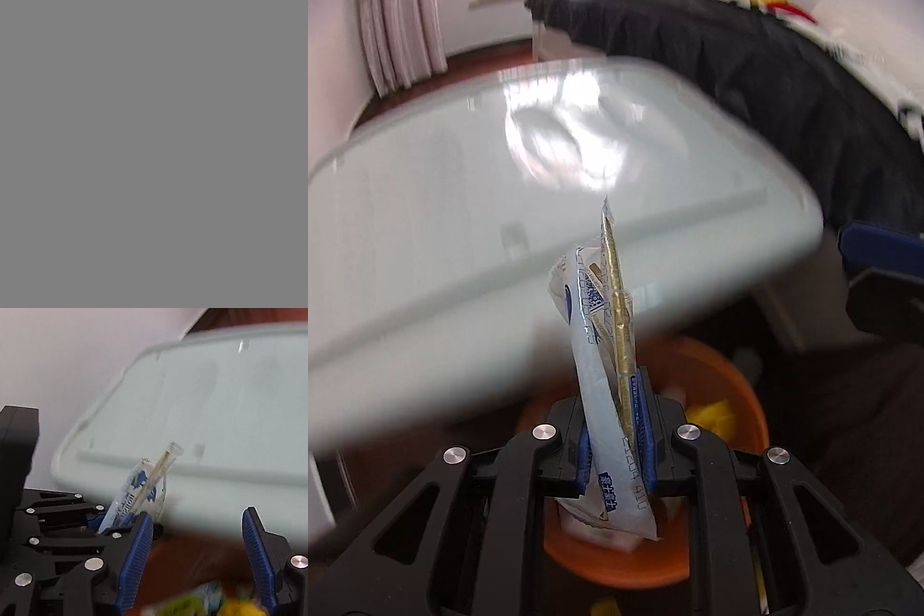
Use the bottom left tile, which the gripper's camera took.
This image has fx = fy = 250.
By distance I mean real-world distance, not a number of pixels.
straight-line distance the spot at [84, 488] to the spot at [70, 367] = 22.8 in
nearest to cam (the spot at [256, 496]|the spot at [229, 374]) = the spot at [256, 496]
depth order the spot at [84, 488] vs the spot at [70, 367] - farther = the spot at [70, 367]
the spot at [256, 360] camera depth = 15.7 in
